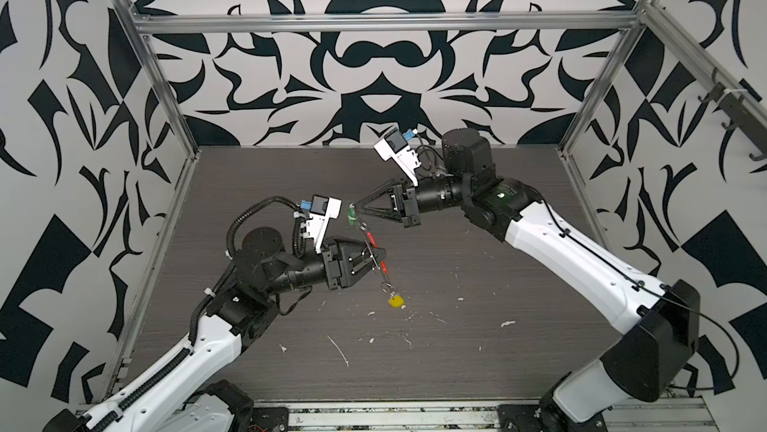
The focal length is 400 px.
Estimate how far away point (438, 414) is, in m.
0.775
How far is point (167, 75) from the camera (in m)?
1.074
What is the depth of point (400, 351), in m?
0.850
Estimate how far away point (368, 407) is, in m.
0.785
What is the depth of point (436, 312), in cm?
90.3
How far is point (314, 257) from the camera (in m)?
0.621
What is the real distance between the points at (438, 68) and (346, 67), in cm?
24.8
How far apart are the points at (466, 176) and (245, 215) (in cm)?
31.3
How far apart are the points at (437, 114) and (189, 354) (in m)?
0.919
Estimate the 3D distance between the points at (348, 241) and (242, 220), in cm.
22.4
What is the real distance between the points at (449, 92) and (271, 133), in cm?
55.5
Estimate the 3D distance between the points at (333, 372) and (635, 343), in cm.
57.0
